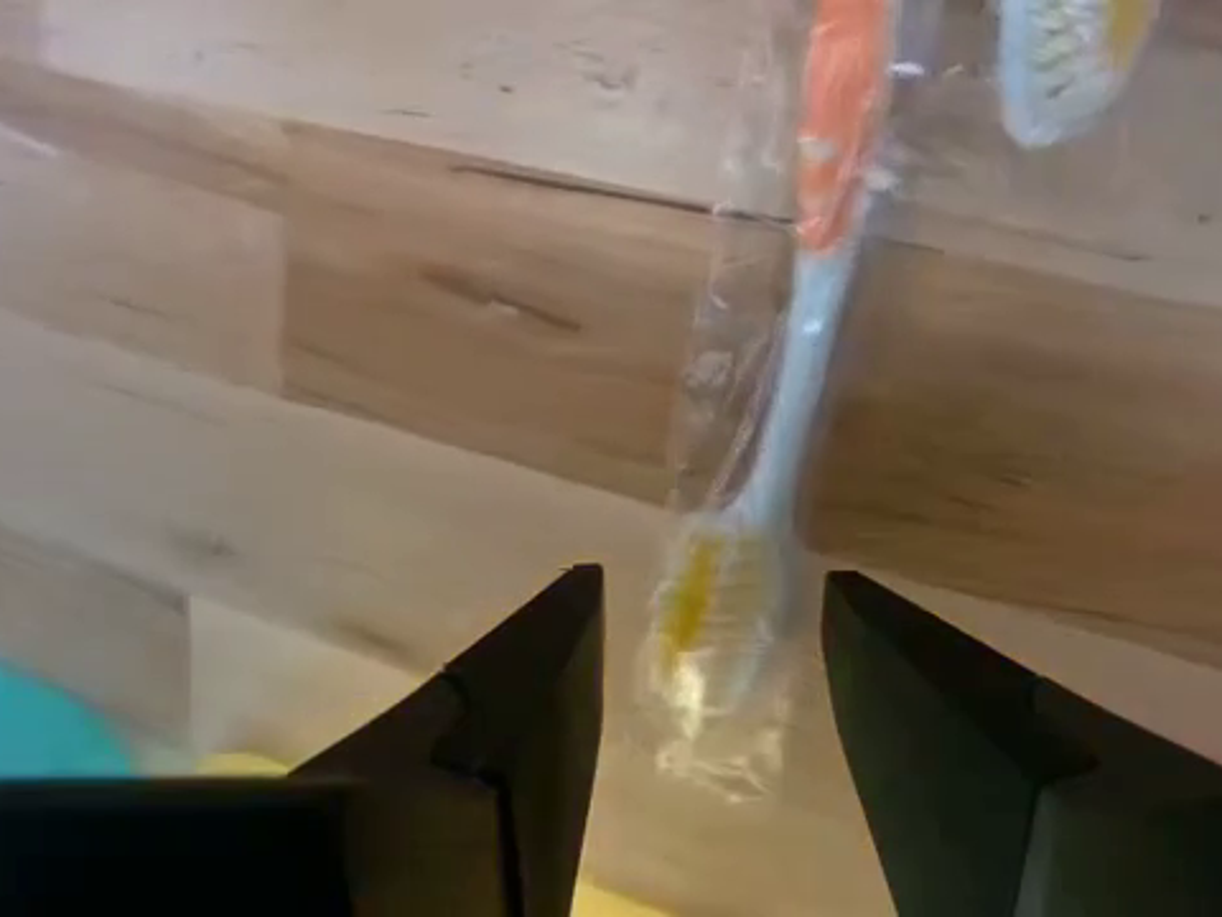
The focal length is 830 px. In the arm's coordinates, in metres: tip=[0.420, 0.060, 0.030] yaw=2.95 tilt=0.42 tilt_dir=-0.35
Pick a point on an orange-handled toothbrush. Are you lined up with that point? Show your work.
Orange-handled toothbrush: pixel (782, 408)
Where the gripper would land: (761, 580)
Error right in the image ≈ 0.001 m
Error up in the image ≈ 0.026 m
Image right, in the arm's axes = (cos(yaw), sin(yaw)) = (cos(2.95), sin(2.95)) = (-0.982, 0.190)
Image up, in the arm's axes = (-sin(yaw), cos(yaw)) = (-0.190, -0.982)
Move = error right * image right + error up * image up = 0.001 * (-0.982, 0.190) + 0.026 * (-0.190, -0.982) = (-0.006, -0.025) m
Target = tip + move = (0.420, 0.060) + (-0.006, -0.025) = (0.414, 0.035) m
Length of the move = sqrt((-0.006)^2 + (-0.025)^2) = 0.026 m
Lined up (within 0.02 m)? 0.026 >= 0.02, so no
